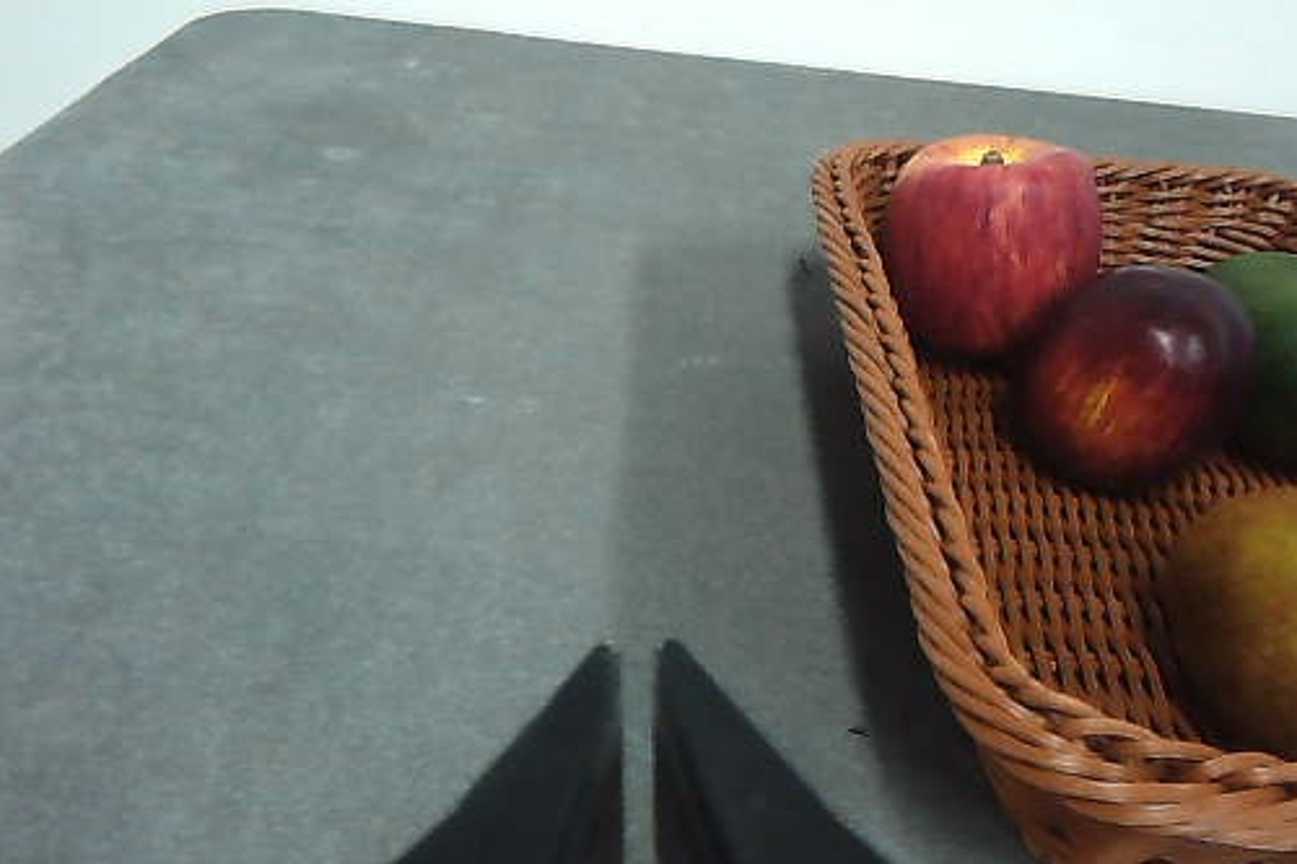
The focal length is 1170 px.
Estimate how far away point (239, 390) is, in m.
0.371
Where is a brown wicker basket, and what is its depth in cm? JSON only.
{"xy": [1025, 564], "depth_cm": 31.8}
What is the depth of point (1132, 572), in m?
0.319
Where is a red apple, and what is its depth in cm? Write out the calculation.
Location: (992, 214)
Endpoints: (992, 136), (992, 356)
Span in the image = 356 - 136 = 220 px
Real span ~ 7.4 cm
Distance from the camera = focal length * real span / span in the image = 1170 * 7.4 / 220 = 39.4 cm
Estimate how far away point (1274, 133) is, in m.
0.688
